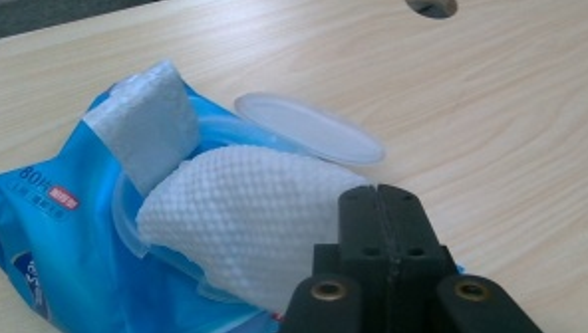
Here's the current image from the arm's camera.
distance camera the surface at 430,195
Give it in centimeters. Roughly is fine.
27cm
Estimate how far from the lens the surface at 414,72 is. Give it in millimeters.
333mm
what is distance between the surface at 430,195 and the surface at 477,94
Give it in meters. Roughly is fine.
0.11m
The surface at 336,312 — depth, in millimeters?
65mm
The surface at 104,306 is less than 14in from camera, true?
Yes
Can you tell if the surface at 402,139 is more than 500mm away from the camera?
No
